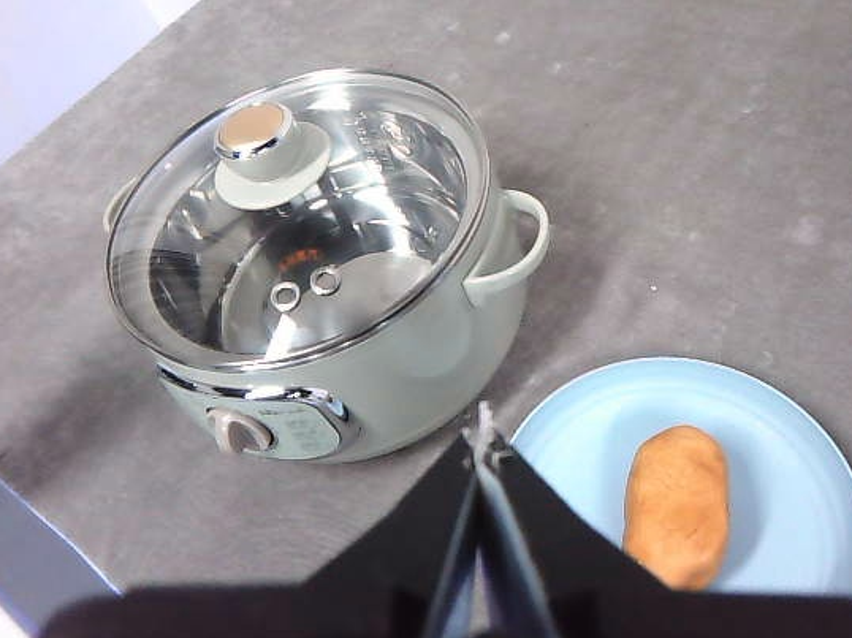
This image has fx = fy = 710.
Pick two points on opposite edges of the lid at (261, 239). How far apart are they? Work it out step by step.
Actual size ≈ 23.5 cm
Endpoints: (123, 317), (471, 122)
Size in the image = √((471 - 123)² + (317 - 122)²) = 399 px
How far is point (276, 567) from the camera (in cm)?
44.5
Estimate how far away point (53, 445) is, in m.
0.54
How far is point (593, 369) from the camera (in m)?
0.48
